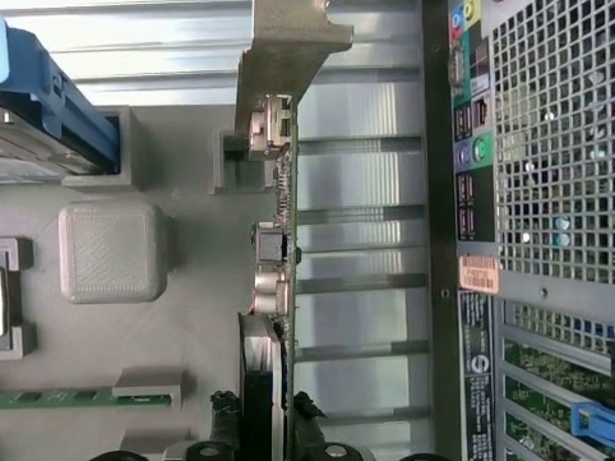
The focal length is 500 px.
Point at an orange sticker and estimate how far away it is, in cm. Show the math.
Position in the image: (477, 271)
Edges: (479, 256), (479, 291)
Span in pixels = 291 - 256 = 35 px
Actual span ≈ 1.8 cm
Distance = focal length × actual span / span in pixels = 500 × 1.8 / 35 = 25.7 cm
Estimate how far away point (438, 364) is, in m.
0.282
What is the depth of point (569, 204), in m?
0.190
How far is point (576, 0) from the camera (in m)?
0.179
